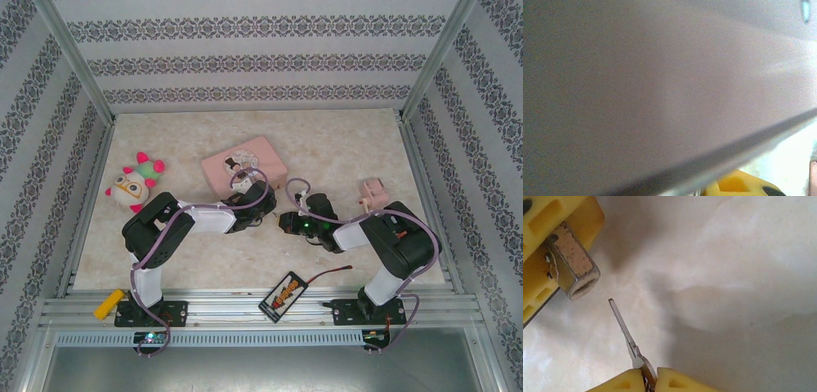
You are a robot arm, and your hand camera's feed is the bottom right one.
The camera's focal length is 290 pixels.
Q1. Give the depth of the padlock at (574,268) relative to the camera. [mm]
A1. 86 mm.

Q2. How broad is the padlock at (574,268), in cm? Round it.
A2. 1 cm.

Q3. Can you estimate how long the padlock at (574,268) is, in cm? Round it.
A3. 2 cm.

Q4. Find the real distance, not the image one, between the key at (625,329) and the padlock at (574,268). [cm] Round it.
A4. 4 cm.

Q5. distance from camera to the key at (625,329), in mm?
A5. 114 mm.

